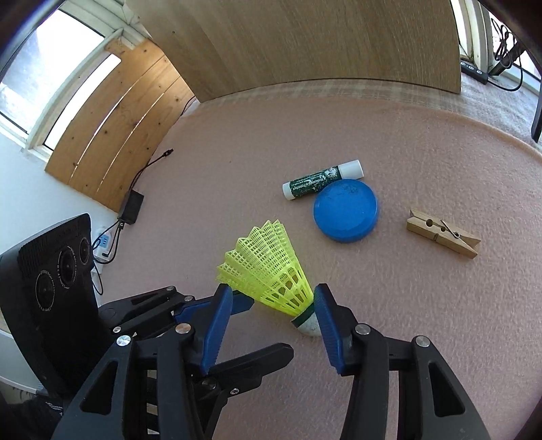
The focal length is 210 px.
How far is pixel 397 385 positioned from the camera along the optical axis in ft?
0.31

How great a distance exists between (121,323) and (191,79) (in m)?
0.51

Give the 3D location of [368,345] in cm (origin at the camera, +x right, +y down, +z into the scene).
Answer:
(3.6, 4.1, 6.4)

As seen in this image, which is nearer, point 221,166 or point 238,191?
point 238,191

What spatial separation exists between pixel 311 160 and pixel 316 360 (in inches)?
6.96

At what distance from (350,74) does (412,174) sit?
0.18m

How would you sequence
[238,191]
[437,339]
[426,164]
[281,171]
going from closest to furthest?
1. [437,339]
2. [426,164]
3. [281,171]
4. [238,191]

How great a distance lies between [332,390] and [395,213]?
5.40 inches

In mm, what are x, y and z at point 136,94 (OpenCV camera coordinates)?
(-360, -374, 374)

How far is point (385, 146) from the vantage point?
0.16m

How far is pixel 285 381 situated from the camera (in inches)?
5.23

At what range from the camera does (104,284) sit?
0.38m

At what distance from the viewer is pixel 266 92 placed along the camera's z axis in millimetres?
295

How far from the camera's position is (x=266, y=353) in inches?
3.53

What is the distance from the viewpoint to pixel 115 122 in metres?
0.36

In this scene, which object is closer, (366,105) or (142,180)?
(366,105)

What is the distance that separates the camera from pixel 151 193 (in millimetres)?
371

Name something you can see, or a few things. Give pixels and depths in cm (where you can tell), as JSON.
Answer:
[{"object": "wooden panel", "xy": [305, 44]}, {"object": "yellow shuttlecock", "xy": [268, 267], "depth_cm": 12.5}, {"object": "glue stick", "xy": [322, 179], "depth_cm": 16.3}, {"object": "blue lid", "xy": [346, 215], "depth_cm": 14.4}, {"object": "wooden clothespin", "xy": [444, 237], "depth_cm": 10.3}, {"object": "pink foam mat", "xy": [423, 322], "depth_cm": 10.2}]
